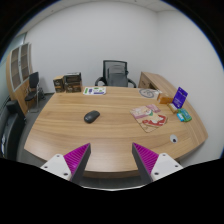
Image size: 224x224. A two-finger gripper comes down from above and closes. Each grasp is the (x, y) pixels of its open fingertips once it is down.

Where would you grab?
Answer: [[83, 119], [95, 120]]

